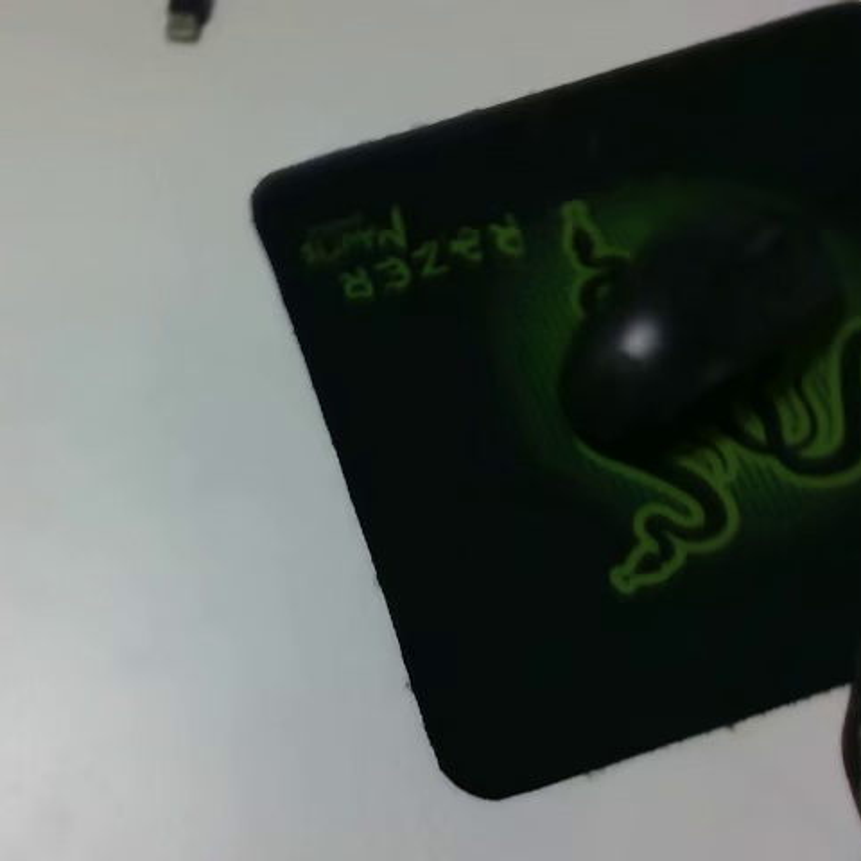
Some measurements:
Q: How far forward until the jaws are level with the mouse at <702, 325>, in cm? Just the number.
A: 23.2
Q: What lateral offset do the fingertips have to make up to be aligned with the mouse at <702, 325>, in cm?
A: right by 10.9
